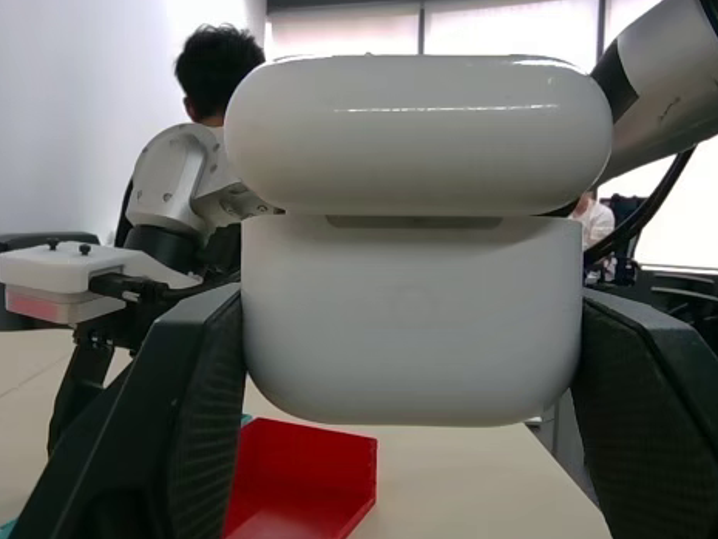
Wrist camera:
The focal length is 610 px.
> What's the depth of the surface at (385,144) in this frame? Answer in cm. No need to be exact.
8 centimeters
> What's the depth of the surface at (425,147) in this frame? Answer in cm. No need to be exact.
8 centimeters
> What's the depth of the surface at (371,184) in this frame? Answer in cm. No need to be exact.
8 centimeters
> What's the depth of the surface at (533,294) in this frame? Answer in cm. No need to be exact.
8 centimeters
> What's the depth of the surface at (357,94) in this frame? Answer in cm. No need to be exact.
8 centimeters
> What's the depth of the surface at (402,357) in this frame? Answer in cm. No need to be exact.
9 centimeters
